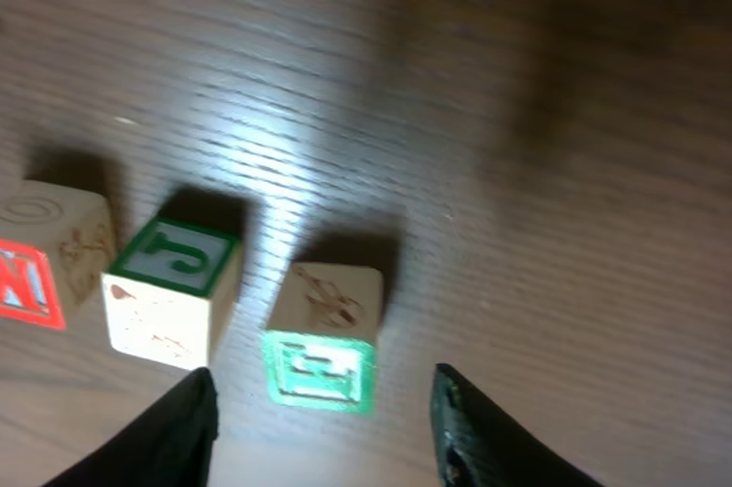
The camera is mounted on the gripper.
If a banner gradually covered the image from the top down, which of the wooden block seen at [173, 278] or the green block seen at [321, 366] would be hidden first?
the wooden block
Suppose the wooden block seen at [173, 278] and the green block seen at [321, 366] swapped positions. From the camera's view, which side of the wooden block seen at [173, 278] would the green block seen at [321, 366] sit on, left or right?
left
If only the left half of the picture were kept, would the wooden block seen at [173, 278] be cropped out?
no
